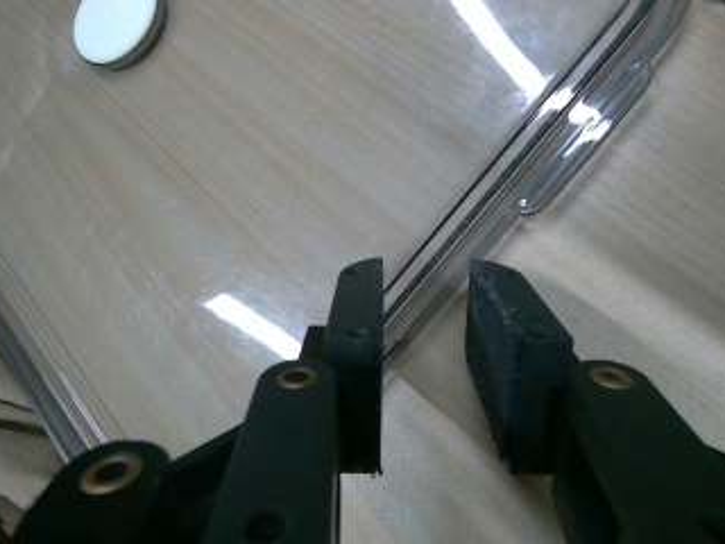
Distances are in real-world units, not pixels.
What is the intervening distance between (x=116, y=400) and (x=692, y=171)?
15.0cm

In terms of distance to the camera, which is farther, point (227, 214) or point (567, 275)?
point (227, 214)

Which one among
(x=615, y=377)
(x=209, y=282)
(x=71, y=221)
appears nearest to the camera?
(x=615, y=377)

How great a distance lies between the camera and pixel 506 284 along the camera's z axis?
0.081m

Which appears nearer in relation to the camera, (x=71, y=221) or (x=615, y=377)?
(x=615, y=377)

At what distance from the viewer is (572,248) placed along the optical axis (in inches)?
4.26

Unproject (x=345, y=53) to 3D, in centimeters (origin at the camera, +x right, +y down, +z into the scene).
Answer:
(-0.5, -6.2, 14.1)

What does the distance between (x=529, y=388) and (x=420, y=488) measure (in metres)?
0.054

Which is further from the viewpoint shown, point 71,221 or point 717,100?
point 71,221

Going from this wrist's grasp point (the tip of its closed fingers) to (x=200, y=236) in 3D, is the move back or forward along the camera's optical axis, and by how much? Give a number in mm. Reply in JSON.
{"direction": "forward", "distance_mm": 32}

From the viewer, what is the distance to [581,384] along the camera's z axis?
0.063 meters

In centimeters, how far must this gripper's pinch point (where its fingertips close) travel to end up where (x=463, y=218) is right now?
2.3

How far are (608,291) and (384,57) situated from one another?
0.085m

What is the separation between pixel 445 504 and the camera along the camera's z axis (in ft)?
0.352

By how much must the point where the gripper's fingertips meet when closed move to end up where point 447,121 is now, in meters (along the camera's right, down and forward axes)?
(0.008, -0.045, 0.013)

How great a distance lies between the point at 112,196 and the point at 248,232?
0.172 ft

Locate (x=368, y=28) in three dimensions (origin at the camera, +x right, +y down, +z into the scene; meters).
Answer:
(0.002, -0.069, 0.140)

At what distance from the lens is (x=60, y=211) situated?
0.167 meters

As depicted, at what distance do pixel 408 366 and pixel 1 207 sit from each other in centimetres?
16.0

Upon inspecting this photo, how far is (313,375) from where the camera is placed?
71mm

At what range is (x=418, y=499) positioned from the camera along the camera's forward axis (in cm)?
11.0

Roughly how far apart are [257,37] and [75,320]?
0.102 meters

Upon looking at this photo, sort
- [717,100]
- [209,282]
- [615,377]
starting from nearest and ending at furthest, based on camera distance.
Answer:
[615,377] → [717,100] → [209,282]

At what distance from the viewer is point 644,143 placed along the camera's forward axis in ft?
0.351

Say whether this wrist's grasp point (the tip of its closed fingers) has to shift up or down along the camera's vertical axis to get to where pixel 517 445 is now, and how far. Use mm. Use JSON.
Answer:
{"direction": "down", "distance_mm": 19}

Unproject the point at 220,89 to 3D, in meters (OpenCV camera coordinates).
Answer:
(-0.044, -0.057, 0.155)

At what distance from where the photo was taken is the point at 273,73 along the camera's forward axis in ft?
0.487
